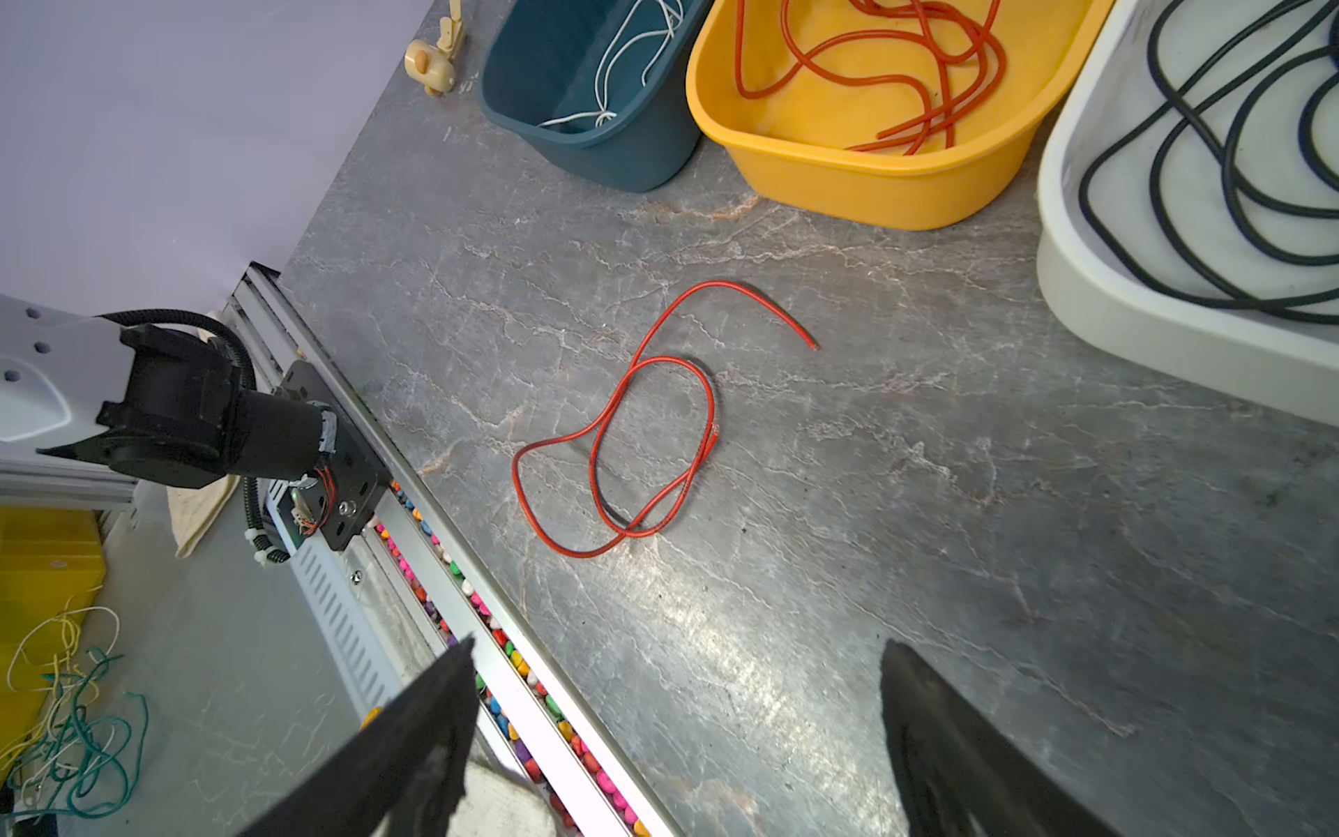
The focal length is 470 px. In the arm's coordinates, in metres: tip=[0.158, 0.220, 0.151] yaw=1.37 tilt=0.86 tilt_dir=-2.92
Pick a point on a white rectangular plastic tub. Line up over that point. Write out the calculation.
White rectangular plastic tub: pixel (1085, 289)
Going straight down, the gripper lands at: (806, 604)
Error right in the image ≈ 0.108 m
Error up in the image ≈ 0.096 m
Image right, in the arm's axes = (cos(yaw), sin(yaw)) = (cos(1.37), sin(1.37)) = (0.199, 0.980)
Image up, in the arm's axes = (-sin(yaw), cos(yaw)) = (-0.980, 0.199)
Move = error right · image right + error up · image up = 0.108 · (0.199, 0.980) + 0.096 · (-0.980, 0.199) = (-0.073, 0.125) m
Goal = tip + move = (0.158, 0.220) + (-0.073, 0.125) = (0.085, 0.345) m
Length of the move = √((-0.073)² + 0.125²) = 0.145 m
Already lined up (within 0.02 m)? 0.145 ≥ 0.02, so no
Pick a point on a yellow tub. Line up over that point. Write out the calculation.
Yellow tub: pixel (899, 201)
Going straight down, the gripper lands at: (806, 604)
Error right in the image ≈ 0.061 m
Error up in the image ≈ 0.157 m
Image right, in the arm's axes = (cos(yaw), sin(yaw)) = (cos(1.37), sin(1.37)) = (0.199, 0.980)
Image up, in the arm's axes = (-sin(yaw), cos(yaw)) = (-0.980, 0.199)
Move = error right · image right + error up · image up = 0.061 · (0.199, 0.980) + 0.157 · (-0.980, 0.199) = (-0.142, 0.091) m
Goal = tip + move = (0.158, 0.220) + (-0.142, 0.091) = (0.016, 0.311) m
Length of the move = √((-0.142)² + 0.091²) = 0.169 m
Already lined up (within 0.02 m)? 0.169 ≥ 0.02, so no
